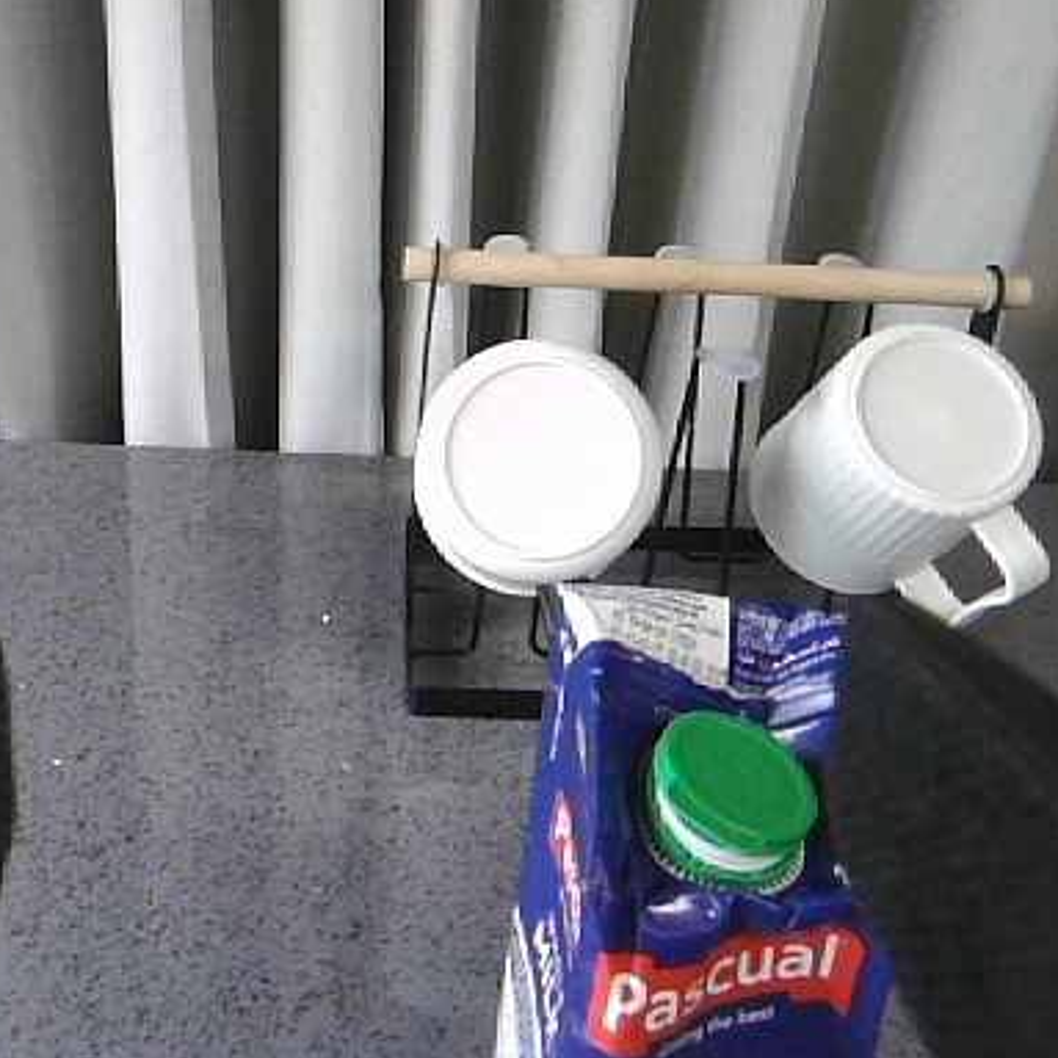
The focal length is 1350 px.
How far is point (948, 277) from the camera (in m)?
0.526
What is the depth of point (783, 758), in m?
0.258
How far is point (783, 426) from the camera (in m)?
0.538
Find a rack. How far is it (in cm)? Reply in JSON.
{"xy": [462, 680], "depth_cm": 55.4}
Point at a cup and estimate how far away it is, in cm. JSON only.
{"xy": [904, 459], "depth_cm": 47.1}
